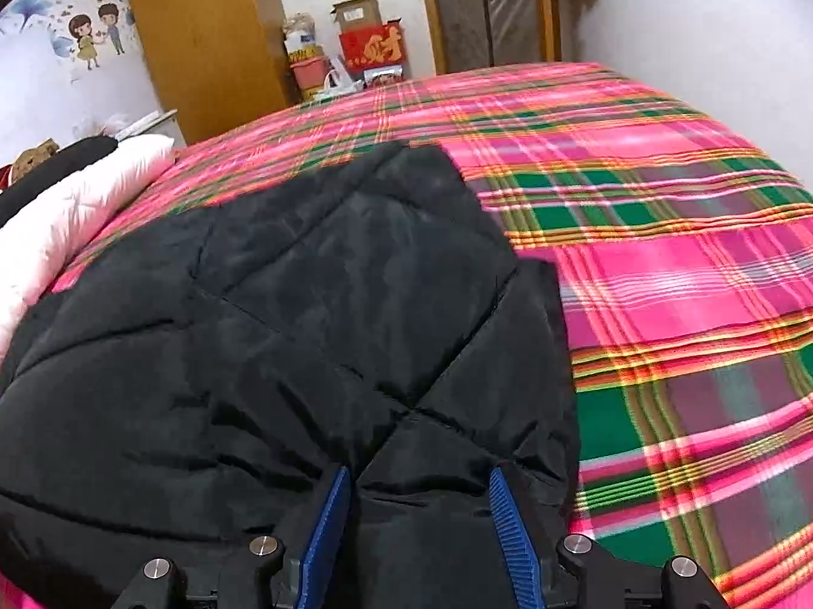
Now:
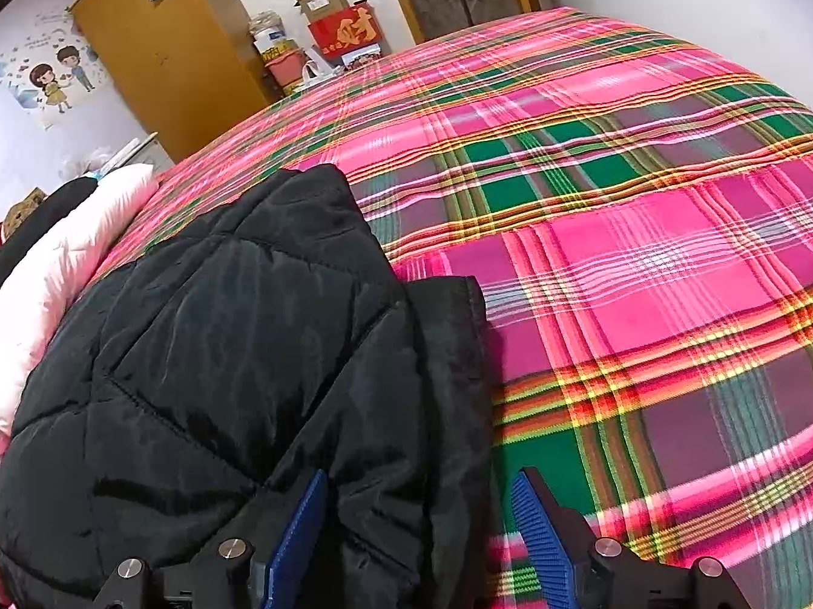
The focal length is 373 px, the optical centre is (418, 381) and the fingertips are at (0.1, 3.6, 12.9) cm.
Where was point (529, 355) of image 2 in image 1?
[584, 334]
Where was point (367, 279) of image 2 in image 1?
[501, 247]
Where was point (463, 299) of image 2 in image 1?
[549, 280]
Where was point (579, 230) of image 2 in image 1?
[613, 254]
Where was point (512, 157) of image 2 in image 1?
[555, 190]
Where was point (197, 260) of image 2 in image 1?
[326, 206]
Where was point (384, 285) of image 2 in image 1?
[512, 254]
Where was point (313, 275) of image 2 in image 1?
[459, 234]
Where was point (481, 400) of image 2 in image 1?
[566, 358]
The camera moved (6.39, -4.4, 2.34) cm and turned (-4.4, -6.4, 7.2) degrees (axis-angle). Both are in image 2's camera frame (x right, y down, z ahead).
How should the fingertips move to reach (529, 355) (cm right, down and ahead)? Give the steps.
In image 1: (584, 334)
Lens distortion: too large to triangulate
Depth ≈ 16.7 cm
Right of the camera ≈ 5.2 cm
Down from the camera ≈ -1.2 cm
Offset = (right, down, depth) − fingertips = (5.2, -1.2, 16.7) − (0.1, 3.6, 12.9) = (5.1, -4.8, 3.8) cm
Between the fingers? no
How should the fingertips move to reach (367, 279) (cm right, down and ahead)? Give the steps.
In image 1: (501, 247)
Lens distortion: small
With the camera's turn undone = (501, 247) rotated by (4.4, 6.4, -7.2) degrees = (529, 196)
Shift in x = 529 − 367 = 162 px
Pixels from centre = 529 − 418 = 111 px
Depth = (focal length × move right − pixels from centre × move ahead) / shift = (373 × 6.39 − 111 × 2.34) / 162 = (2383.47 − 259.74) / 162 = 2123.73 / 162 = 13.1 cm
Right of the camera ≈ -1.9 cm
Down from the camera ≈ -3.7 cm
Offset = (right, down, depth) − fingertips = (-1.9, -3.7, 13.1) − (0.1, 3.6, 12.9) = (-2.0, -7.3, 0.2) cm
Between the fingers? no
